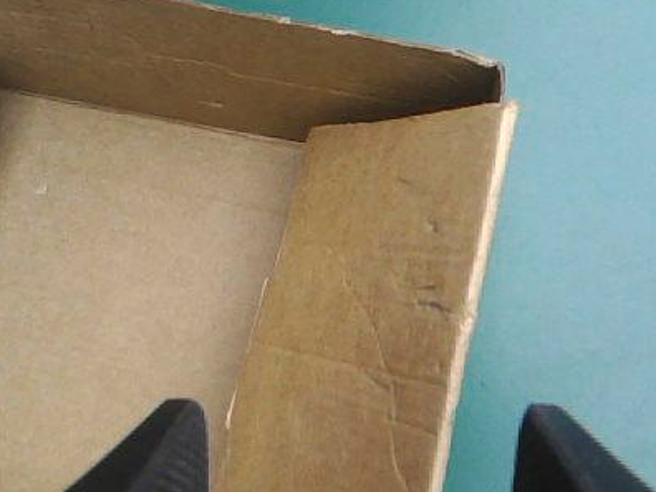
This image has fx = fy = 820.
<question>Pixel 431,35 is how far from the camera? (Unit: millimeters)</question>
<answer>~346 mm</answer>
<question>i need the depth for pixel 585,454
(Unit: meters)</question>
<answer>~0.101 m</answer>
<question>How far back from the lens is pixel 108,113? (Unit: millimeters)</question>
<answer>~362 mm</answer>
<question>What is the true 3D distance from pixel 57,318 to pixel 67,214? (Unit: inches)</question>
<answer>~1.8 in</answer>
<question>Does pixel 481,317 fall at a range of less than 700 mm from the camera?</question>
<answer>yes</answer>
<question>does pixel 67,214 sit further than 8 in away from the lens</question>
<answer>yes</answer>
